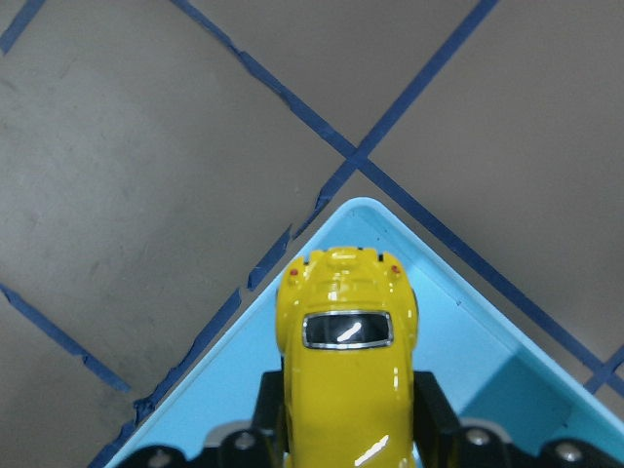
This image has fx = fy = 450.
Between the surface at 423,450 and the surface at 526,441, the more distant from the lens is the surface at 526,441.
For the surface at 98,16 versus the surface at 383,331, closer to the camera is the surface at 383,331.
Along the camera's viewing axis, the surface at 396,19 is 29.7 cm out.
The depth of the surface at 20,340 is 33.0 cm.
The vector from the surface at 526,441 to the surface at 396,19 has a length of 30.7 cm.
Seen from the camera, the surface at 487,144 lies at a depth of 30.3 cm.
